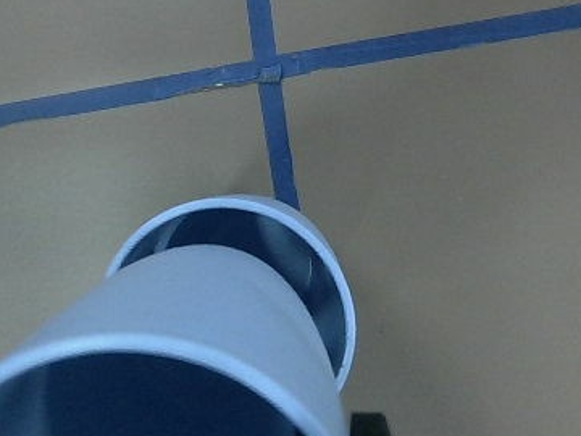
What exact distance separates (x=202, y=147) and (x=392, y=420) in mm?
146

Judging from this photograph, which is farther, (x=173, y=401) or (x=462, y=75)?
(x=462, y=75)

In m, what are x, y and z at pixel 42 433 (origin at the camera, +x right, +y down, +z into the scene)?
(-0.053, 0.046, 0.161)

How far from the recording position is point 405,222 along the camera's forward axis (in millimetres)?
323

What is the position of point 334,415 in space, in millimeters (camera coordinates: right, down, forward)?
(8, 37, 142)

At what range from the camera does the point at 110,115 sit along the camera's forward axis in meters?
0.32

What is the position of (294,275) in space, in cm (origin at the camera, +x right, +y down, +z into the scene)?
(0.2, 2.4, 32.2)

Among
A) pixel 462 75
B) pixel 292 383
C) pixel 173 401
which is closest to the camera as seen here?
pixel 292 383

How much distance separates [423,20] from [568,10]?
0.06m

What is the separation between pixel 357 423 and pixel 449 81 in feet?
0.65

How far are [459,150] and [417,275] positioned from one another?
0.185 feet

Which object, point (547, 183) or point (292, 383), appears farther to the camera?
point (547, 183)

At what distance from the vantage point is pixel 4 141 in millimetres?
326

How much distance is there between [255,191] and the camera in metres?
0.32

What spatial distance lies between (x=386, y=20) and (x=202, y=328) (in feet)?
0.72

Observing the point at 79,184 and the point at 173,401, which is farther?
the point at 79,184

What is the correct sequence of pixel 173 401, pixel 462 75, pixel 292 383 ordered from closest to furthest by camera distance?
pixel 292 383, pixel 173 401, pixel 462 75

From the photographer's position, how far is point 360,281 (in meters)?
0.33

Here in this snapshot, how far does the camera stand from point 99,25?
1.041 feet

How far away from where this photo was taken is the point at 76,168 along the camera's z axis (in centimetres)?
32.6

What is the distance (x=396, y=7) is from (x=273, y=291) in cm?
16.1

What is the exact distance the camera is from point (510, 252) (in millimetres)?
323

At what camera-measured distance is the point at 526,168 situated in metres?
0.32
